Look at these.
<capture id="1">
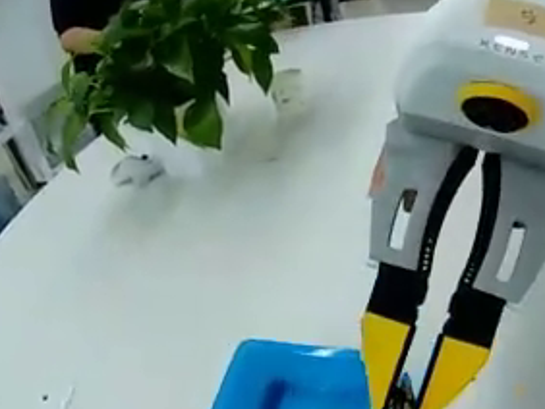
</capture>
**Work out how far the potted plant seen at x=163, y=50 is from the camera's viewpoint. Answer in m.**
0.491

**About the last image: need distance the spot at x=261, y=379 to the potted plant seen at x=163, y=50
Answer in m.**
0.405

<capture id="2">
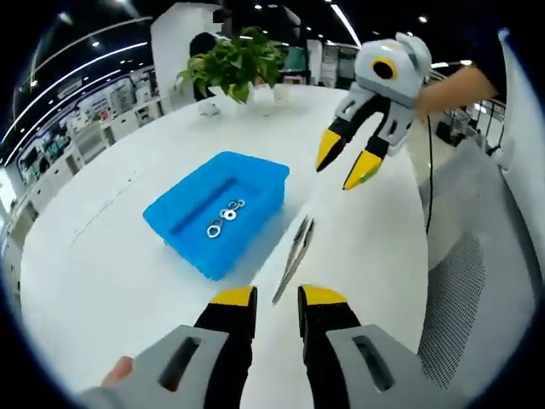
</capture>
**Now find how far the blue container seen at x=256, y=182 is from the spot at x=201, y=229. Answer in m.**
0.109

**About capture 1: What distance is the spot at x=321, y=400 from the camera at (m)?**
0.285

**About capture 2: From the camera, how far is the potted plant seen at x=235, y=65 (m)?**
0.383

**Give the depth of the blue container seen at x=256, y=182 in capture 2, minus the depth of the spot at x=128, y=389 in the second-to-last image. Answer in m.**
-0.082

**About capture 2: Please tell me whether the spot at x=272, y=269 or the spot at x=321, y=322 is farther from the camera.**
spot at x=272, y=269

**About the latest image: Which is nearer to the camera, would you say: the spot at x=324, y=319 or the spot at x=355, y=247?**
spot at x=324, y=319

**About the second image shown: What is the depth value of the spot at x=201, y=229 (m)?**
0.226

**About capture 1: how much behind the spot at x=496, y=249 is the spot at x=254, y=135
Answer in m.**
0.602

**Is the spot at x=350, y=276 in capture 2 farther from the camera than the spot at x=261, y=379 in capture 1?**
no

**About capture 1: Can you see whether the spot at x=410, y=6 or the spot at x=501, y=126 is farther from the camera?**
spot at x=410, y=6

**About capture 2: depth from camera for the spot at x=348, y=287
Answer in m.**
0.168

